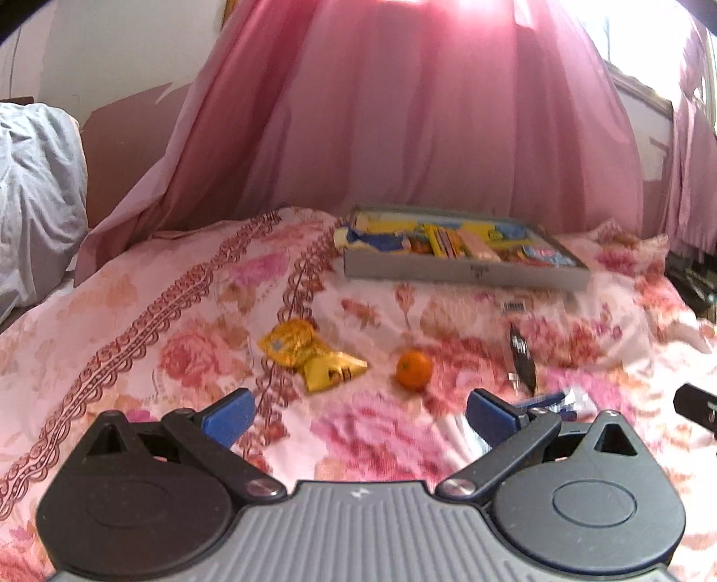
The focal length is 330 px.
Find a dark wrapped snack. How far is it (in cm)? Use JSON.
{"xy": [522, 358], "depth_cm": 33.4}
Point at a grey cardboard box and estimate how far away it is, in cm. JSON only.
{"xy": [466, 272], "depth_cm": 39.3}
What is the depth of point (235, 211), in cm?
69.6
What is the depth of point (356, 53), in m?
0.54
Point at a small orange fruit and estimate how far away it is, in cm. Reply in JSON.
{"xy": [413, 370], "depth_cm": 31.2}
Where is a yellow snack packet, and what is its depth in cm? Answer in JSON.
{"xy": [309, 354], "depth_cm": 32.8}
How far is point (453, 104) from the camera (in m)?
0.58
